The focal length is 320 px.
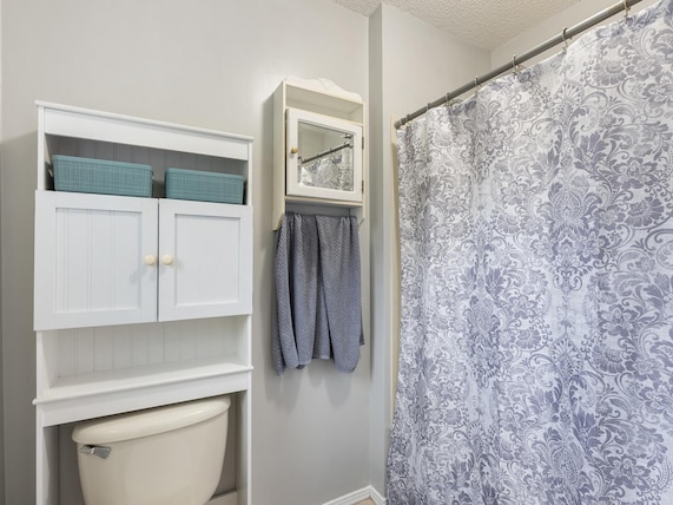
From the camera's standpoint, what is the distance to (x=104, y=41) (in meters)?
1.13

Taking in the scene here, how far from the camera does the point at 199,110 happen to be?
4.23ft

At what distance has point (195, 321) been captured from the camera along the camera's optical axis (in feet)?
4.09

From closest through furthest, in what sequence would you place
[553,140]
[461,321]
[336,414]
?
[553,140] < [461,321] < [336,414]

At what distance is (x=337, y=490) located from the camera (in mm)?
1593

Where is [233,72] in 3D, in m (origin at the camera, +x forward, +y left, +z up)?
(1.35, 0.44, 0.76)

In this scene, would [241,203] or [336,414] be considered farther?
[336,414]

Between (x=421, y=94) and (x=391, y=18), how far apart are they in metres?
0.39

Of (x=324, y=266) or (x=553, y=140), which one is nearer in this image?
(x=553, y=140)

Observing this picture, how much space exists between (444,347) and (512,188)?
657 millimetres

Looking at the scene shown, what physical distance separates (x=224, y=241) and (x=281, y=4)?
3.78 ft

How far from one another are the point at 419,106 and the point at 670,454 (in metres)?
1.57

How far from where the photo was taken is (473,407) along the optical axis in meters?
1.24

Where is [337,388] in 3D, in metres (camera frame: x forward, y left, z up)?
(1.59, 0.00, -0.67)

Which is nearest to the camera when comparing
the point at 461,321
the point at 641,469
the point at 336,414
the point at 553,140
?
the point at 641,469

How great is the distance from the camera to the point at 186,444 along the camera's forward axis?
1.05 meters

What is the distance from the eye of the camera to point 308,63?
1524mm

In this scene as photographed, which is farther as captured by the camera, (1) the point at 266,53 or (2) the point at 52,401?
(1) the point at 266,53

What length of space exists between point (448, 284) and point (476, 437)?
57 centimetres

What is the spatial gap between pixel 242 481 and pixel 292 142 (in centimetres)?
135

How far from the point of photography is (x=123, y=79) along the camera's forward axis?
1.16m

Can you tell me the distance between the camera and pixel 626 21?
0.85 metres

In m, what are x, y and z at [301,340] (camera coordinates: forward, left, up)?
(1.39, 0.16, -0.38)
